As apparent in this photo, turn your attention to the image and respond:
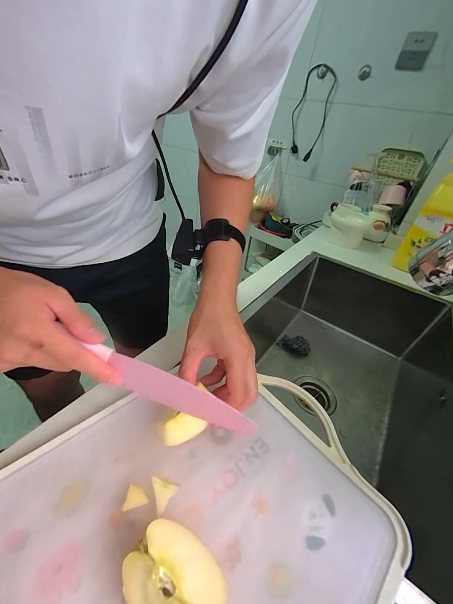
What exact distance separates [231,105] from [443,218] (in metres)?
0.650

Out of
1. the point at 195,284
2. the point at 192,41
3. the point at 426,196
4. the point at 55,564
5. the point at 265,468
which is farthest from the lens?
the point at 195,284

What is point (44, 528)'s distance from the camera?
0.212 metres

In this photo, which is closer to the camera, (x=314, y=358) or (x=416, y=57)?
(x=314, y=358)

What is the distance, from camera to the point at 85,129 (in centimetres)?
17.7

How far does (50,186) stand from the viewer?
207mm

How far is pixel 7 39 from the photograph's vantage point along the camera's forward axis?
123 mm

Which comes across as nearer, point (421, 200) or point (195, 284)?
point (421, 200)

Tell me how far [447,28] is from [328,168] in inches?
20.23

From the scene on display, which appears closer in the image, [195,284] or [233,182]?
[233,182]

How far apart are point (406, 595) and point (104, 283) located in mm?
520

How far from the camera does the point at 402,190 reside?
0.909 metres

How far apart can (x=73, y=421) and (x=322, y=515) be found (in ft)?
0.965

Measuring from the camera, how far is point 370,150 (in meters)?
1.130

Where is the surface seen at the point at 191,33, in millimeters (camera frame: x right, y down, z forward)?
(-24, -183, 166)

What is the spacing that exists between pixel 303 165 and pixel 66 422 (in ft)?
4.693

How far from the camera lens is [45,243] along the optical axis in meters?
0.362

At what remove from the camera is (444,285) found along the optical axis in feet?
0.770

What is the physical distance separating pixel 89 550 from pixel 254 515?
0.147 metres

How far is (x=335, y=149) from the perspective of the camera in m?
1.186

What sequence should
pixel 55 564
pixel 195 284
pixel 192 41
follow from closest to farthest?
pixel 192 41 < pixel 55 564 < pixel 195 284

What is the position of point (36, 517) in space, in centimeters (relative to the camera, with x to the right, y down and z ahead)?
(-16.9, 19.2, 21.7)

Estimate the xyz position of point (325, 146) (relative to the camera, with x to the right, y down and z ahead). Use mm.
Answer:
(487, -768, 1198)
